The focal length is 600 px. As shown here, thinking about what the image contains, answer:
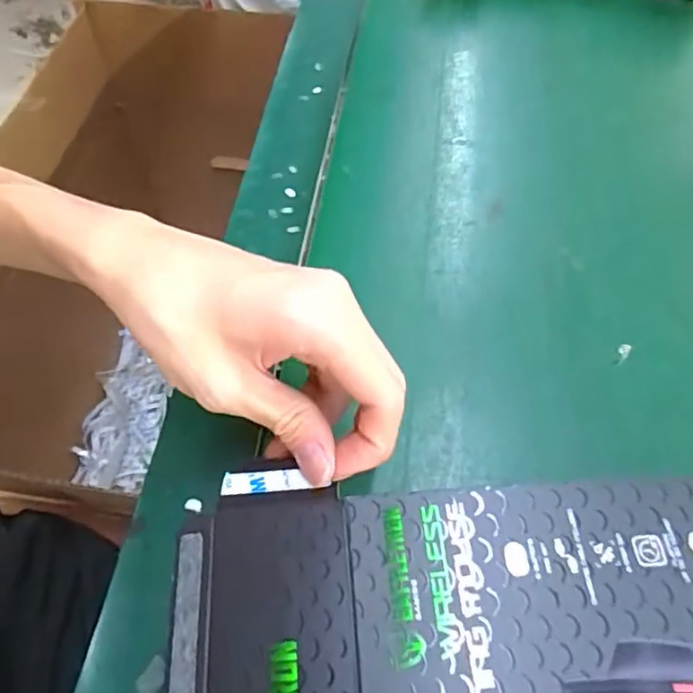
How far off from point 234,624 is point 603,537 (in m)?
0.13

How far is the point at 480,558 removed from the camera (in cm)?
22.3

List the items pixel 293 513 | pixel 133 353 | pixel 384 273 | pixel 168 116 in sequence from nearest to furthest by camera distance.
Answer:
1. pixel 293 513
2. pixel 384 273
3. pixel 168 116
4. pixel 133 353

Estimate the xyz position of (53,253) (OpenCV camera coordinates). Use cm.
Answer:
(-12.0, -3.8, 23.9)

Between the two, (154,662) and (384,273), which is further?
(384,273)

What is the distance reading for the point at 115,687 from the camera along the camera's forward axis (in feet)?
0.82

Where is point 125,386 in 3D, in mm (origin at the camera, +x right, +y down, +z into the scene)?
(-397, 70, 1075)

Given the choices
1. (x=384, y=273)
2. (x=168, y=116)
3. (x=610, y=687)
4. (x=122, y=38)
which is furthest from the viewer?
(x=168, y=116)

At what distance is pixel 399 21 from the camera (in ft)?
1.54

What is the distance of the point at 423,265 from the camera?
0.35 m

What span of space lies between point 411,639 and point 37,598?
31.0cm

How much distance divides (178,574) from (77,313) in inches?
34.03

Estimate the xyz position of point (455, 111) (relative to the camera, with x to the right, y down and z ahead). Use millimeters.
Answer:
(74, -161, 404)

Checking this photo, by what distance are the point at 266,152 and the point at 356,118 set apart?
0.07 meters

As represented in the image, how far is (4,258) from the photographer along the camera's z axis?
0.914 feet

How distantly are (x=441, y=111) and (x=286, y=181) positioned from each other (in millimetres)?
120

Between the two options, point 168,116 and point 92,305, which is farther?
point 92,305

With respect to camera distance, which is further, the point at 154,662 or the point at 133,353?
the point at 133,353

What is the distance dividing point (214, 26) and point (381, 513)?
29.32 inches

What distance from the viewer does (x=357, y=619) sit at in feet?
0.70

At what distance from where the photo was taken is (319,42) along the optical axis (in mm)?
447

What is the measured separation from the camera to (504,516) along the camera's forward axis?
228 millimetres

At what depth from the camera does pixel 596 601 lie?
215 millimetres
